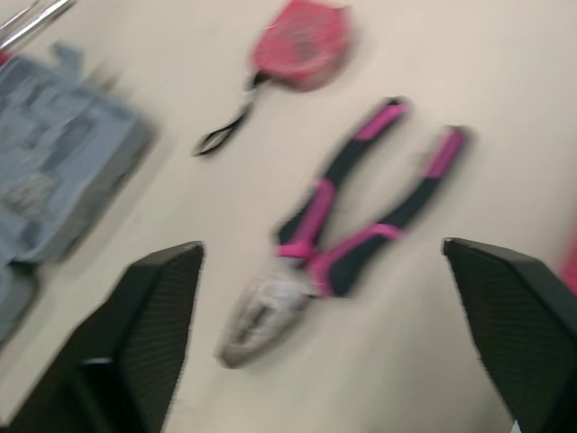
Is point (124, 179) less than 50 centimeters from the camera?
Yes
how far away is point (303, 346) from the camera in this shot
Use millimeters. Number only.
159
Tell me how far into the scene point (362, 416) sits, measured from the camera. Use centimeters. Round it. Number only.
14
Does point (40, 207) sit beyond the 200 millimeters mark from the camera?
Yes
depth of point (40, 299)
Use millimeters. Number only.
229
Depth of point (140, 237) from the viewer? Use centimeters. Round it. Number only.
22
